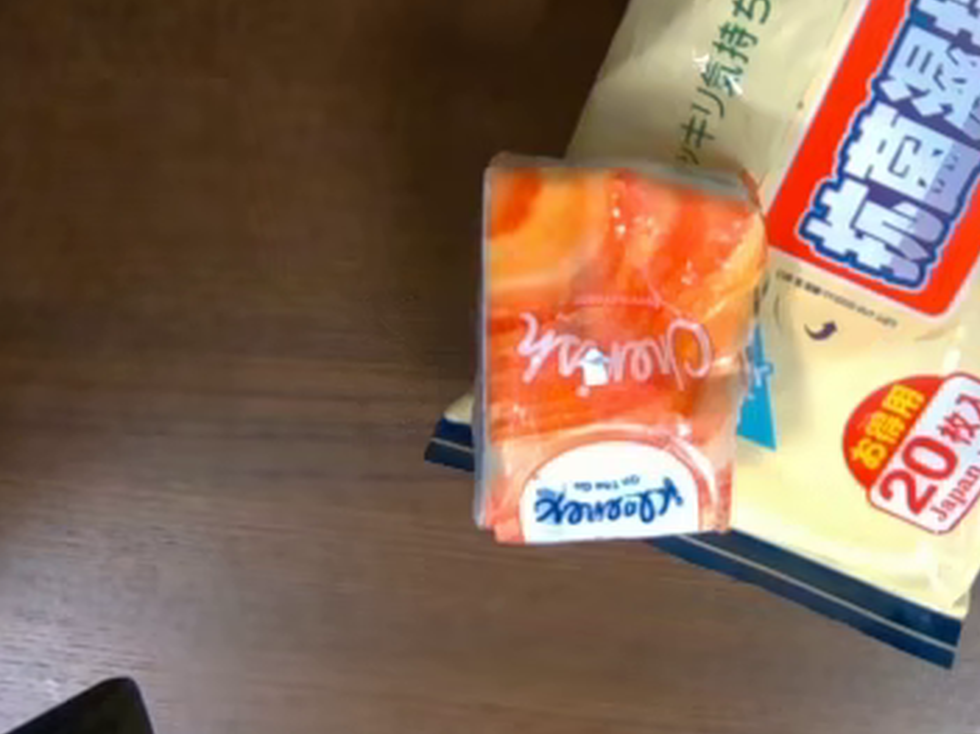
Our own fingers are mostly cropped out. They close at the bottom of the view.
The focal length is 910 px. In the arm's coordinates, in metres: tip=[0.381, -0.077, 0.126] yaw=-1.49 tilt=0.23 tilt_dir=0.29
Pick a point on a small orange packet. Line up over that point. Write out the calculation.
Small orange packet: pixel (618, 344)
Going straight down, the gripper lands at: (621, 476)
Gap right in the image ≈ -0.001 m
Gap up in the image ≈ 0.026 m
Image right, in the arm's axes = (cos(yaw), sin(yaw)) = (cos(-1.49), sin(-1.49)) = (0.081, -0.997)
Image up, in the arm's axes = (-sin(yaw), cos(yaw)) = (0.997, 0.081)
Move = gap right * image right + gap up * image up = -0.001 * (0.081, -0.997) + 0.026 * (0.997, 0.081) = (0.026, 0.003) m
New position = tip + move = (0.381, -0.077) + (0.026, 0.003) = (0.407, -0.074) m
Distance to move = sqrt(0.026^2 + 0.003^2) = 0.026 m
Already lined up (within 0.02 m)? 0.026 >= 0.02, so no
